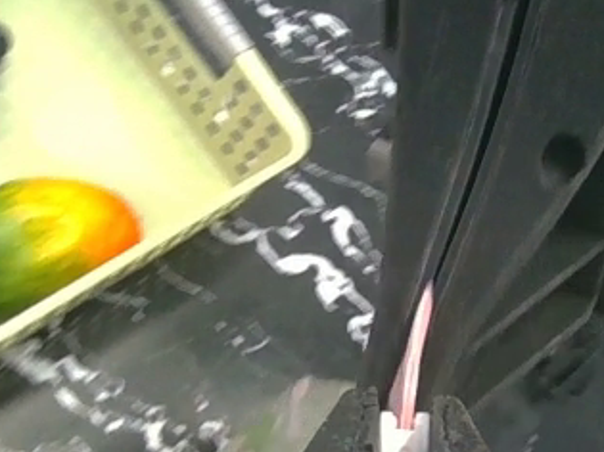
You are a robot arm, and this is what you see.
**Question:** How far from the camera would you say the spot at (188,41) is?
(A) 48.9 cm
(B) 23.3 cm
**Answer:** A

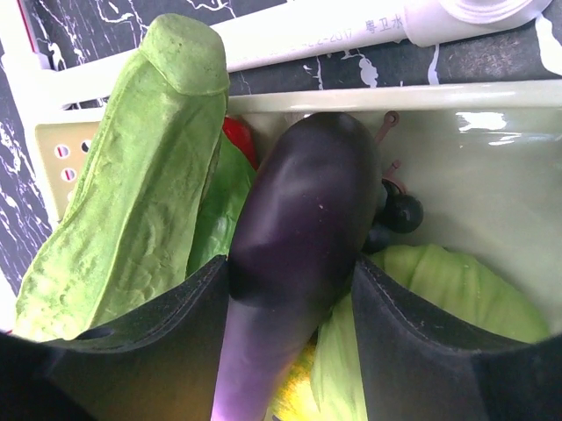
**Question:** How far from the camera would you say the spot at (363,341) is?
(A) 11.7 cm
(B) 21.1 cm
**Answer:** A

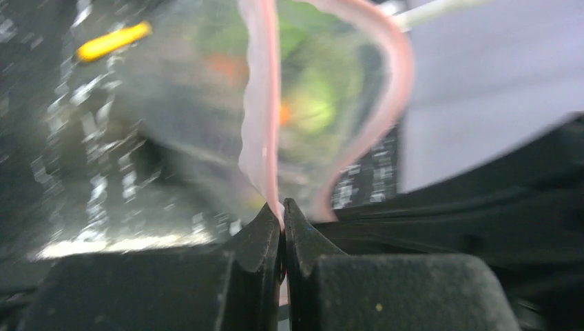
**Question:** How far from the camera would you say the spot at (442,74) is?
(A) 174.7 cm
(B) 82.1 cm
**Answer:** B

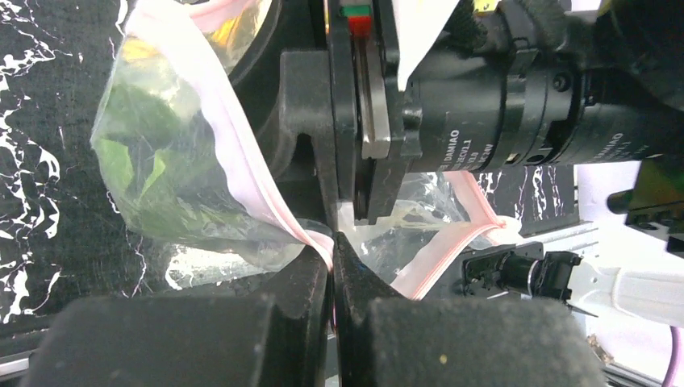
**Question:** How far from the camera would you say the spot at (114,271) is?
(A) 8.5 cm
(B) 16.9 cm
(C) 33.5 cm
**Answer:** C

